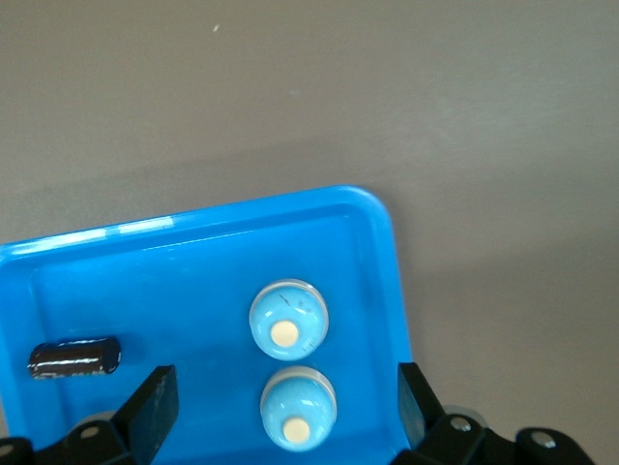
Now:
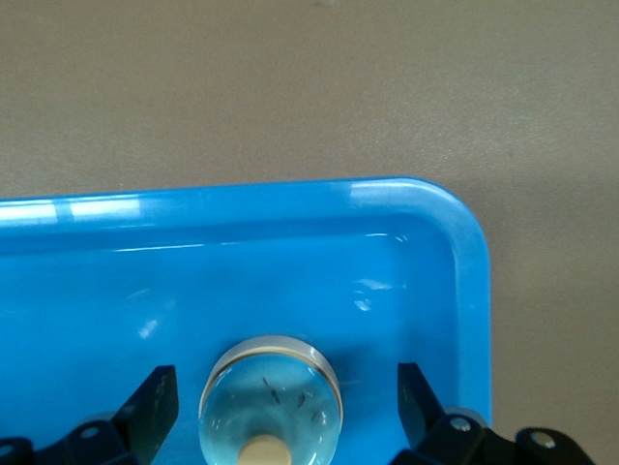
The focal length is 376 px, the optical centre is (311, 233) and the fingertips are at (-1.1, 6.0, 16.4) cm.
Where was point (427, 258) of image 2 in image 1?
[363, 229]
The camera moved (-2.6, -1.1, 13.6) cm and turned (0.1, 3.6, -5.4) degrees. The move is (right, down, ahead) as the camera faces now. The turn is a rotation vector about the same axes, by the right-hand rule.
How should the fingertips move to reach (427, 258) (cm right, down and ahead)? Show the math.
Same point in image 1: (363, 229)
Lens distortion: small
Corrected for the turn = (363, 229) rotated by (-0.1, -3.6, 5.4) degrees = (339, 233)
Parallax in x = 339 - 427 = -88 px
Pixels from centre = 339 - 311 = 28 px
Depth = (focal length · move right - pixels from centre · move ahead) / parallax = (376 · (-2.6) - 28 · 13.6) / (-88) = (-977.6 - 380.8) / (-88) = -1358.4 / (-88) = 15.4 cm
Right of the camera = (x - centre x) · depth / focal length = (427 - 311) · 15.4 / 376 = 4.8 cm
Down from the camera = (y - centre y) · depth / focal length = (258 - 233) · 15.4 / 376 = 1.0 cm
Offset = (right, down, depth) - fingertips = (4.8, 1.0, 15.4) - (-1.1, 6.0, 16.4) = (5.9, -5.0, -1.0) cm
Is that point where the fingertips would close? no
